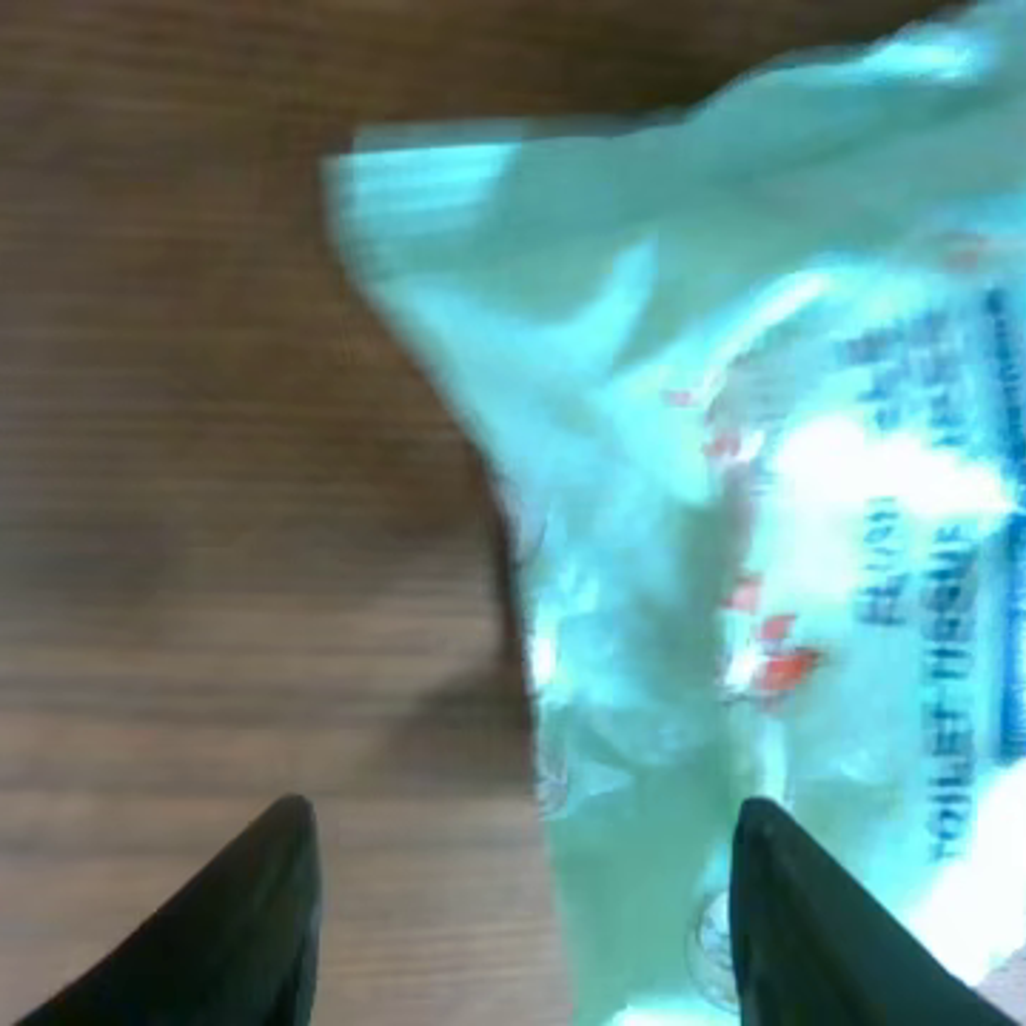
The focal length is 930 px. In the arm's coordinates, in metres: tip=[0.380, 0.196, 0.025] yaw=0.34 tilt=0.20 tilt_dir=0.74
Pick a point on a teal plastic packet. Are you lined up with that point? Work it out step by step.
Teal plastic packet: pixel (765, 312)
Going straight down, the gripper lands at: (471, 699)
Gap right in the image ≈ 0.020 m
Gap up in the image ≈ 0.054 m
Image right, in the arm's axes = (cos(yaw), sin(yaw)) = (cos(0.34), sin(0.34)) = (0.943, 0.333)
Image up, in the arm's axes = (-sin(yaw), cos(yaw)) = (-0.333, 0.943)
Move = gap right · image right + gap up · image up = 0.020 · (0.943, 0.333) + 0.054 · (-0.333, 0.943) = (0.001, 0.058) m
Target = tip + move = (0.380, 0.196) + (0.001, 0.058) = (0.381, 0.254) m
Distance to move = √(0.001² + 0.058²) = 0.058 m
Lined up (within 0.02 m)? 0.058 ≥ 0.02, so no
